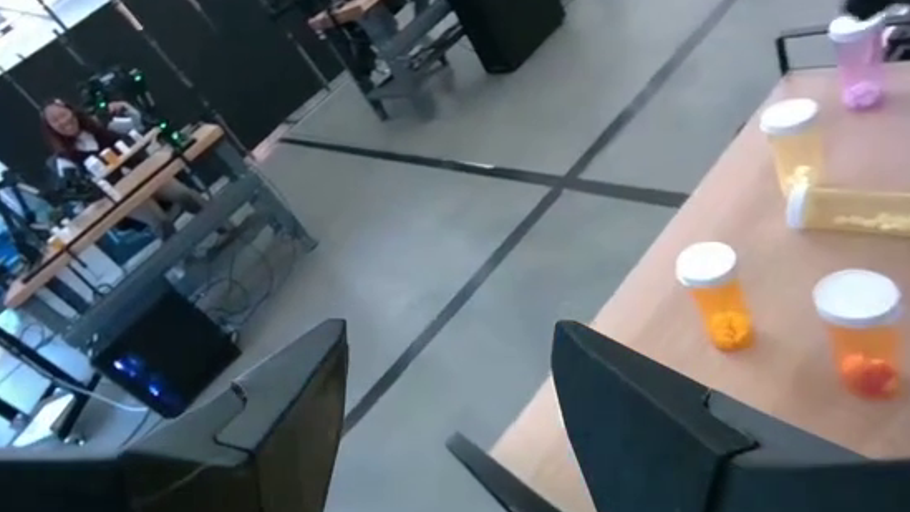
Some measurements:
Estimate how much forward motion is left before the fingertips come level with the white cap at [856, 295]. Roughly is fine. 4 inches ahead.
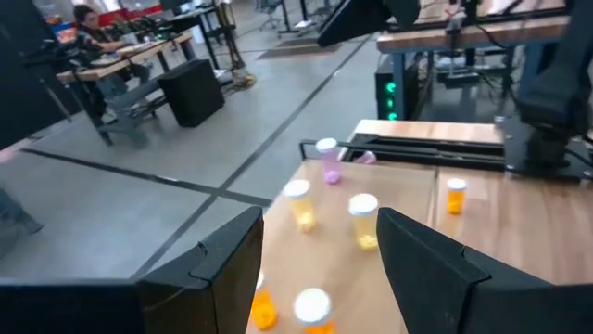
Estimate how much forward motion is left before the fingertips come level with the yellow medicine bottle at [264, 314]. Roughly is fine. 4 inches ahead.
